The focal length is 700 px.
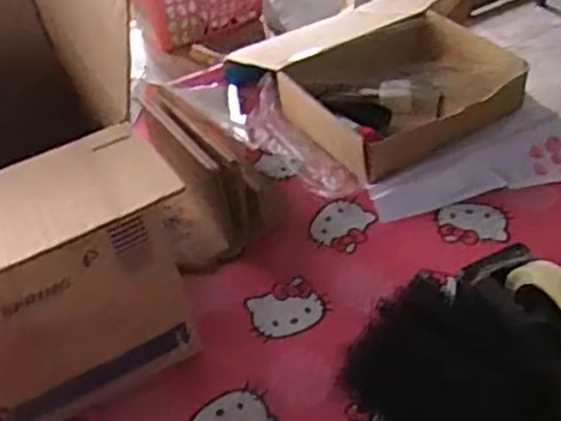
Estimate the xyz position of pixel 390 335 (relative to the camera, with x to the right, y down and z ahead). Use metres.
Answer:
(0.105, 0.119, 0.670)

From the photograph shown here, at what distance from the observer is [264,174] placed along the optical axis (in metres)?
0.934

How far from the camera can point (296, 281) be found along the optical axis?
0.787m

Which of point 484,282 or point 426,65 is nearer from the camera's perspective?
point 484,282

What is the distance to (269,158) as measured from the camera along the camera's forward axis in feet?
3.108

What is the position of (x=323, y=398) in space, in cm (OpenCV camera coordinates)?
(4.1, 18.1, 67.2)

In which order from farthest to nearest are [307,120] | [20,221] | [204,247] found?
[307,120], [204,247], [20,221]

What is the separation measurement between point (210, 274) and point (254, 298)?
0.063 metres

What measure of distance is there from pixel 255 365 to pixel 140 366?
115mm

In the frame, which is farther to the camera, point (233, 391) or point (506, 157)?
point (506, 157)

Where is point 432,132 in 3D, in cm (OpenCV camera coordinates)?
(18.3, -9.4, 85.2)

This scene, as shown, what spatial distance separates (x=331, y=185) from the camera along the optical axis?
87.4 centimetres

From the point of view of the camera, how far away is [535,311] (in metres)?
0.609

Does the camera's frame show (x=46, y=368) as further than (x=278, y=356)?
No

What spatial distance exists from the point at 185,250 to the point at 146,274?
0.685 ft

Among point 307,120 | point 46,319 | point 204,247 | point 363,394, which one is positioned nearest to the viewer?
point 46,319

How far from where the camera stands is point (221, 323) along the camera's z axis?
29.53 inches

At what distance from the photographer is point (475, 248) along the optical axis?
0.791m

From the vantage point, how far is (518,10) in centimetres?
246.9

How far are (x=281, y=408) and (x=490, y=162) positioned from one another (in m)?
0.410

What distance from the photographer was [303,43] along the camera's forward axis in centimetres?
105.6

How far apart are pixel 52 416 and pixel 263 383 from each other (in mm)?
205

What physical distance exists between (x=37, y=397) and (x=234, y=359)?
0.627ft
